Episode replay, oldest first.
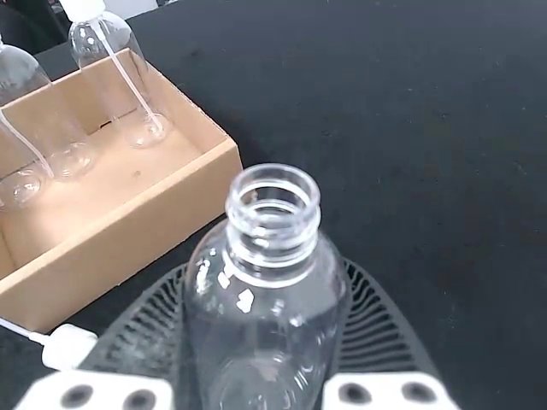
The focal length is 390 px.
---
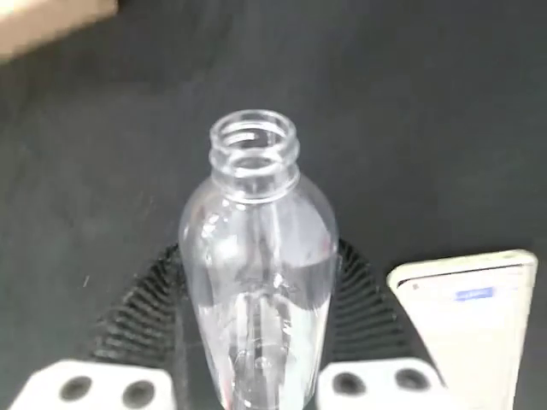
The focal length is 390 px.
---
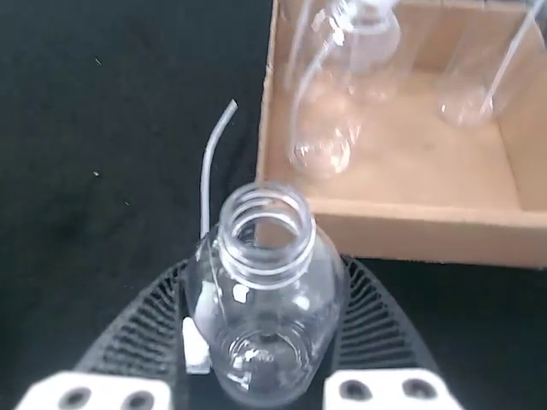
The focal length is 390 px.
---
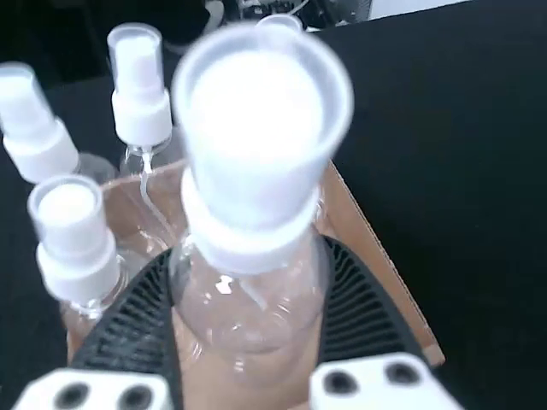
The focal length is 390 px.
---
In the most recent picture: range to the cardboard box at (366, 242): 7.8 in
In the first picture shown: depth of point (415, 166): 9.9 in
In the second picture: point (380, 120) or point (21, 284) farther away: Point (21, 284)
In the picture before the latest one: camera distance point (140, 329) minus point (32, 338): -3.2 in
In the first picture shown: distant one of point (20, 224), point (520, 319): Point (20, 224)
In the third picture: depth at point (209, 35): 10.2 in
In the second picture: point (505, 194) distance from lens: 7.6 in
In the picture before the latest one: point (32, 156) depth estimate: 8.5 in
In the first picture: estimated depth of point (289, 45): 13.3 in
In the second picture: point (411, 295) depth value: 8.3 in
